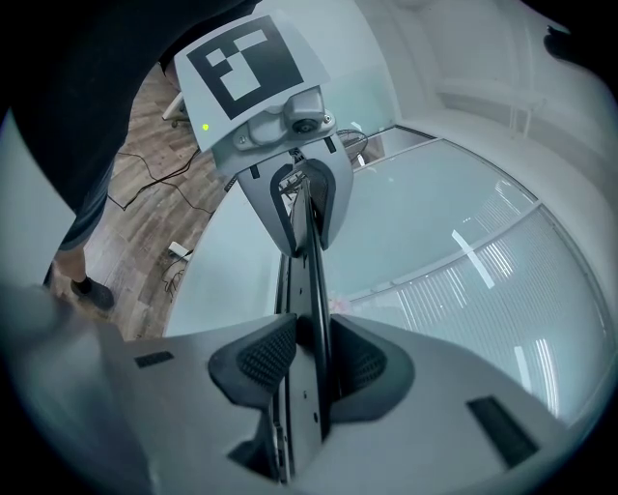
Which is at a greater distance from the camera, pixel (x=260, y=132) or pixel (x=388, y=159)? Pixel (x=388, y=159)
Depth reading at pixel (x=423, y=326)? About 433 mm
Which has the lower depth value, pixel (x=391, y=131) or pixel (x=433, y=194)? Pixel (x=433, y=194)
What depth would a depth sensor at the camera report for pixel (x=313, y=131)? About 101 mm
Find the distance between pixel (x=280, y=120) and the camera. About 91 mm
